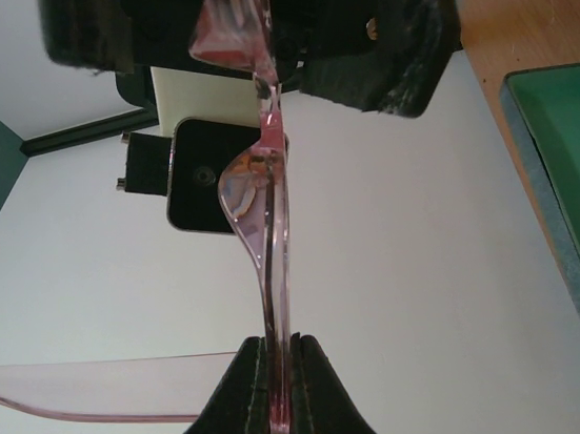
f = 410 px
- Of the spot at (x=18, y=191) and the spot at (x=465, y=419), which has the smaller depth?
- the spot at (x=465, y=419)
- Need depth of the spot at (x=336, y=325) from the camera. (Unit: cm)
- roughly 51.5 cm
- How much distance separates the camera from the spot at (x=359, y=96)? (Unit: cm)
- roughly 7.7 cm
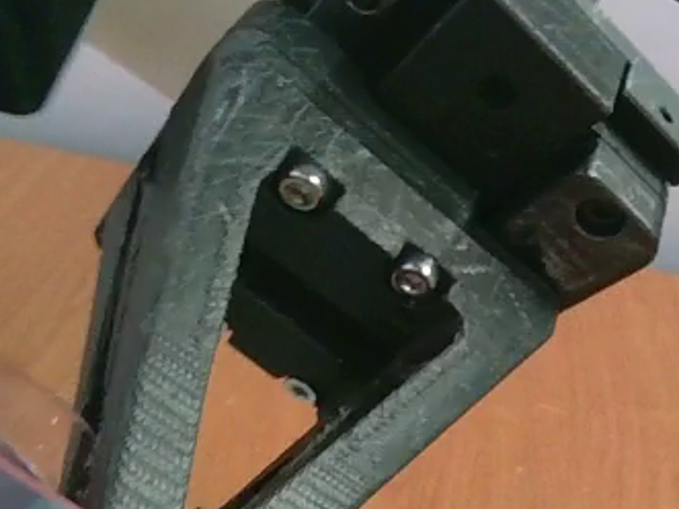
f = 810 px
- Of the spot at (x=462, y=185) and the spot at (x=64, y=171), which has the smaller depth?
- the spot at (x=462, y=185)
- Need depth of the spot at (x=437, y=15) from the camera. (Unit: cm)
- roughly 12.1 cm
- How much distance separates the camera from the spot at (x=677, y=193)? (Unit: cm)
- roughly 65.5 cm
